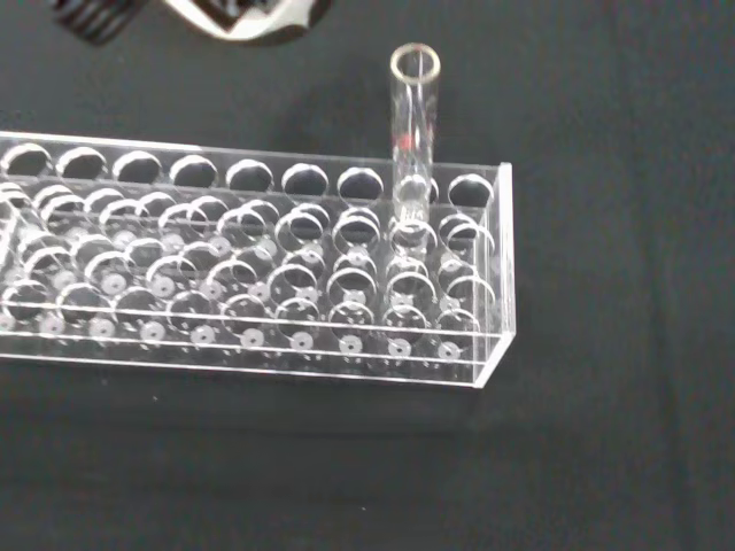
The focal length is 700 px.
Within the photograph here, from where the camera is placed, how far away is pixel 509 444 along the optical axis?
327mm

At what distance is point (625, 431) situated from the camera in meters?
0.332

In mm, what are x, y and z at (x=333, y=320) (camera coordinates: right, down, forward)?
(-18, 21, 338)

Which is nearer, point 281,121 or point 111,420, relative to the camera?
point 111,420

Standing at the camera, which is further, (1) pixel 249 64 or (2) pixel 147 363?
(1) pixel 249 64

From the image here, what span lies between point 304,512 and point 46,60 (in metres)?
0.299

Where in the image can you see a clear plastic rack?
(264, 276)

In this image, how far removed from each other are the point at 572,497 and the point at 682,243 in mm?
152

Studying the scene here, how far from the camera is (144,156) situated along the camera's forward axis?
368 mm

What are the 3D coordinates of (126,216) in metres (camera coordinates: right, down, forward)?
(-0.123, -0.031, 0.357)

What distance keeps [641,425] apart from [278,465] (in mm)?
171

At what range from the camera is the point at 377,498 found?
0.314 m

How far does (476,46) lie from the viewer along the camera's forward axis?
1.416 feet

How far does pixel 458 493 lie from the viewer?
12.47 inches

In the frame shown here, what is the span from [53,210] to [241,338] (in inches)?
4.71

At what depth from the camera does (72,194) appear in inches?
14.02

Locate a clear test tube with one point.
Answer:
(411, 132)

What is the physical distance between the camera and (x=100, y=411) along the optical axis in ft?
1.068
